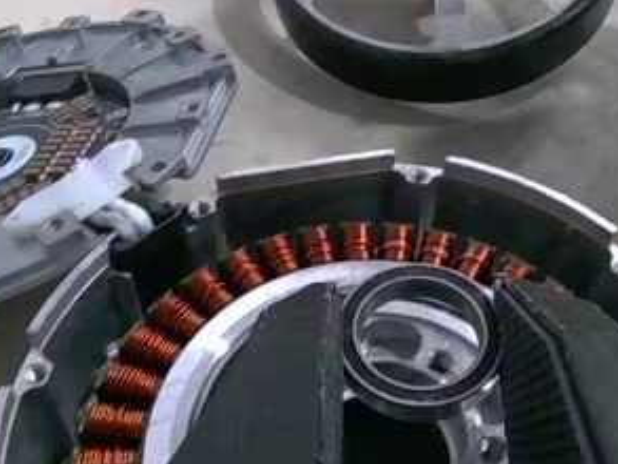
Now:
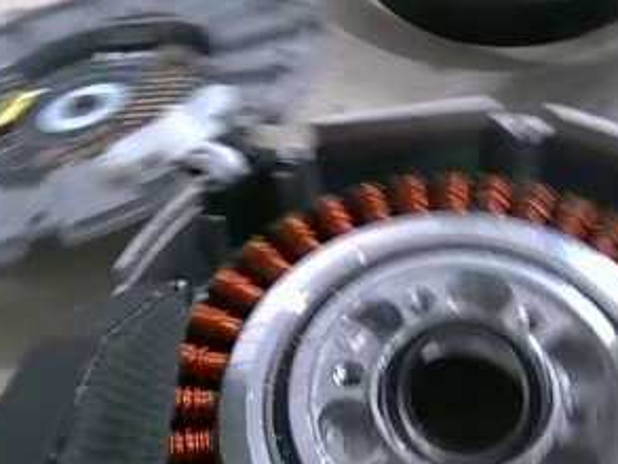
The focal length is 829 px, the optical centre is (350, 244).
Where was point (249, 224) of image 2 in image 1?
[162, 280]
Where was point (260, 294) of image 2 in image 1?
[175, 350]
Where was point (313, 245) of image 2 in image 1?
[225, 299]
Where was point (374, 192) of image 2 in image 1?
[284, 245]
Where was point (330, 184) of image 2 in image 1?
[247, 238]
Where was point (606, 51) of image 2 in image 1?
[522, 109]
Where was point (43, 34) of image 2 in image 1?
out of view
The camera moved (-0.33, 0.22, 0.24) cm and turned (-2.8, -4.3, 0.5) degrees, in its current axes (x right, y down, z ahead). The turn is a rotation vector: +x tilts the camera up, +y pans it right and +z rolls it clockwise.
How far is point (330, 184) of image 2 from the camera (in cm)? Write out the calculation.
In image 1: (247, 238)
Lens distortion: small
Corrected for the turn = (247, 238) rotated by (2.8, 4.3, -0.5) degrees = (309, 198)
Disparity in x = 309 - 330 = -21 px
Pixels from centre = 309 - 350 = -41 px
Depth = (focal length * move right - pixels from centre * move ahead) / disparity = (829 * (-0.33) - (-41) * 0.24) / (-21) = (-273.57 - (-9.84)) / (-21) = -263.73 / (-21) = 12.6 cm
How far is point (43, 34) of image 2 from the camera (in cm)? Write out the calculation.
In image 1: out of view, so can't triangulate
Depth ~ 17.6 cm
